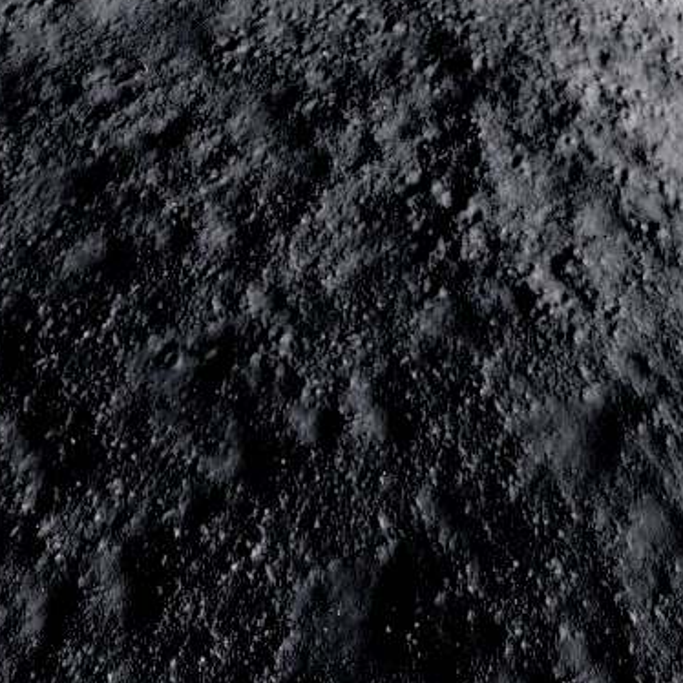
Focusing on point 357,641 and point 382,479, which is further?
point 382,479

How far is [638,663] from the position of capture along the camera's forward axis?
7.56 metres

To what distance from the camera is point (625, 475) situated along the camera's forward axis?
886 centimetres

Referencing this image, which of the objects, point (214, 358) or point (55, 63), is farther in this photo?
point (55, 63)

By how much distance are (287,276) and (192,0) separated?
758cm

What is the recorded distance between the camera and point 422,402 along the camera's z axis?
892 centimetres

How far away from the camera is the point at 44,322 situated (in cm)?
850

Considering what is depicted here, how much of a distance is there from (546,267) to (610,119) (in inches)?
191

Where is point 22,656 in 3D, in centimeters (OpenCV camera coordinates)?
(-378, 373, 640)

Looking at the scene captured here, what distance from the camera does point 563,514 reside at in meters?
8.39

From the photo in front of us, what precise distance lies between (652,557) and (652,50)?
12829 mm

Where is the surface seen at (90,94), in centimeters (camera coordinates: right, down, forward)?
(-492, -480, 1089)

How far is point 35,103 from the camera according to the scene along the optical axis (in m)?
10.5

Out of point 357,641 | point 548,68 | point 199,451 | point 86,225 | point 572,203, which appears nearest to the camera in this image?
point 357,641

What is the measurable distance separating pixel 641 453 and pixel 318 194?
659 cm

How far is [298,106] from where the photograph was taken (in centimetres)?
1169

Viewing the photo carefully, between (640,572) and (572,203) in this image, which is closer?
(640,572)

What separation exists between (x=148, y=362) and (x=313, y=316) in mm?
2668

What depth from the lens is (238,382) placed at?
8550mm

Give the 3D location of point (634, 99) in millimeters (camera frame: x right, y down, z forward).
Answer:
(6374, -5372, 14112)

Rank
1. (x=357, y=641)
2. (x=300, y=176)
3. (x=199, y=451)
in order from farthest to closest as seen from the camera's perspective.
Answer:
(x=300, y=176) > (x=199, y=451) > (x=357, y=641)

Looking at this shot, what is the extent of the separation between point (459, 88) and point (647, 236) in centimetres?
485

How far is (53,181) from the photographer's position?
9758 millimetres
